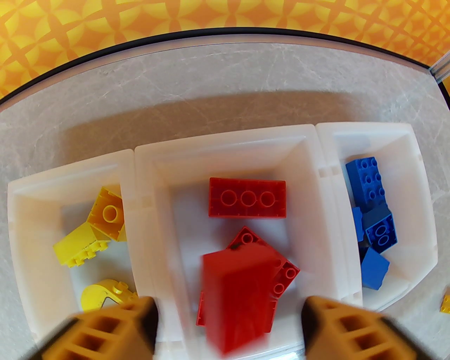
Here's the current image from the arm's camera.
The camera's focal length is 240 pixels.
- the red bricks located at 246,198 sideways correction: right: 3 cm
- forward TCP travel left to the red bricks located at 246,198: 10 cm
